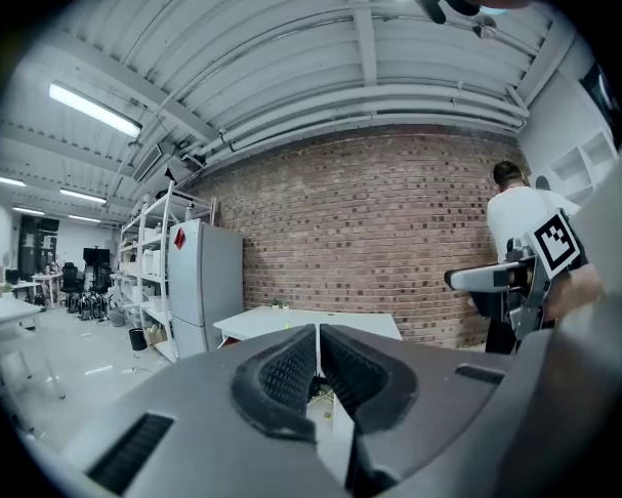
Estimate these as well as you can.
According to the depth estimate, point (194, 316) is 972 mm from the camera.
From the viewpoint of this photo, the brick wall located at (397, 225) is 1165 mm away.
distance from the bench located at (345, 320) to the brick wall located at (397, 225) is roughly 854 mm
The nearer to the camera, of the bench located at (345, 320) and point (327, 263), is the bench located at (345, 320).
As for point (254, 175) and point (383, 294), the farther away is point (254, 175).
